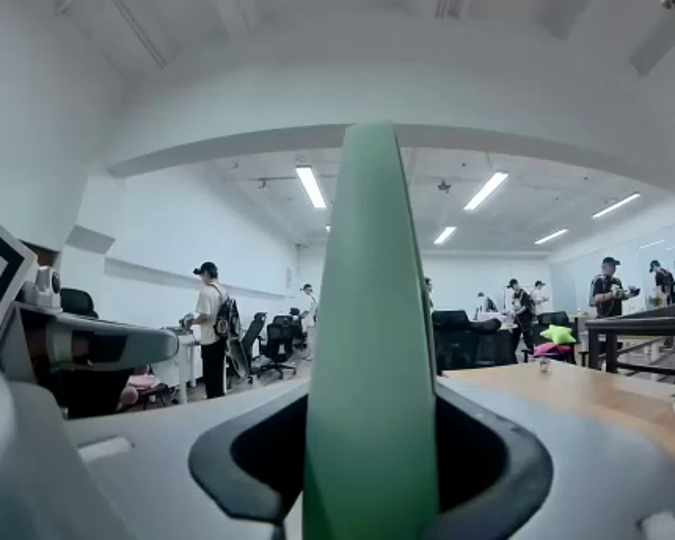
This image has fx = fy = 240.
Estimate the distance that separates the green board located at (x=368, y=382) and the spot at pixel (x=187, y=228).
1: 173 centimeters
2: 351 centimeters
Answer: 2
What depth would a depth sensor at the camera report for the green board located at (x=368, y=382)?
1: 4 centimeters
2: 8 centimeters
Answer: 2
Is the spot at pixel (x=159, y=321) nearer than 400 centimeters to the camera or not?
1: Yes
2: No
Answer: 1
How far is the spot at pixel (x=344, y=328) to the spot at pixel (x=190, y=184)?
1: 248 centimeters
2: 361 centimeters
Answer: 2
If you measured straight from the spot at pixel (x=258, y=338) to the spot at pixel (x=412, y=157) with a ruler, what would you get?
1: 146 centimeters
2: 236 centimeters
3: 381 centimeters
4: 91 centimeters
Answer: 3
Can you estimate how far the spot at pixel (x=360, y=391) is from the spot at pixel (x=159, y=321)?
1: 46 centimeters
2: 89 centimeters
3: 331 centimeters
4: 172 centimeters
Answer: 3
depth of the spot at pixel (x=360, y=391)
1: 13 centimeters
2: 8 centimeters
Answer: 2
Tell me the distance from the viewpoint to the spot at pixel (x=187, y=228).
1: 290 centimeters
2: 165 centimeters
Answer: 1
